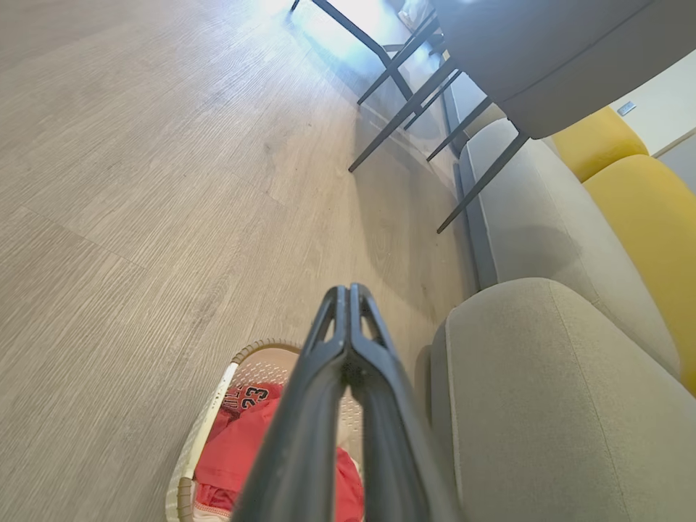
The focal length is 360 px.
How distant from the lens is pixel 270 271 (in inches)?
27.62

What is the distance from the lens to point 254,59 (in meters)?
1.108

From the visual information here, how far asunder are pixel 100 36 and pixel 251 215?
1.761 ft

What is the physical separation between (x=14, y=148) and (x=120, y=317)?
0.323 meters

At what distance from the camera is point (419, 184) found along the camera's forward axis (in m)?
1.341

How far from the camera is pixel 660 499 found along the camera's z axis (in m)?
0.401

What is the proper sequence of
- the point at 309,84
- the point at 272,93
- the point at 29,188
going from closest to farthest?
1. the point at 29,188
2. the point at 272,93
3. the point at 309,84

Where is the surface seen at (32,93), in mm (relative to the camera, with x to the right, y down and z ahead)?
(-553, -292, 596)

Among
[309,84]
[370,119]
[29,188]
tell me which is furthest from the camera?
[370,119]

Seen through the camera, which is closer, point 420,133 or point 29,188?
point 29,188

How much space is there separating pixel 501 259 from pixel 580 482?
0.750 m

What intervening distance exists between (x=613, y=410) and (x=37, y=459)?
27.35 inches

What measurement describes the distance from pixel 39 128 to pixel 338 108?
3.002ft

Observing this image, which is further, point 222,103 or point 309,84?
point 309,84

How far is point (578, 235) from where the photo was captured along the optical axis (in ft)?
3.205

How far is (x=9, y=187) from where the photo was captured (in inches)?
19.68

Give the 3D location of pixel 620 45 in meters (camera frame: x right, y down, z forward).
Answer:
(0.600, -0.476, 0.721)

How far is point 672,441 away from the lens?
0.484 m

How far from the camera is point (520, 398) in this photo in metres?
0.538

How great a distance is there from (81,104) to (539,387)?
0.932 meters

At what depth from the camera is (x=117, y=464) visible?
1.333 ft

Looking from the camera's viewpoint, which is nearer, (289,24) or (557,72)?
(557,72)

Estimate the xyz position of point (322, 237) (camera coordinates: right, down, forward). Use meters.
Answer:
(-0.060, -0.059, 0.848)
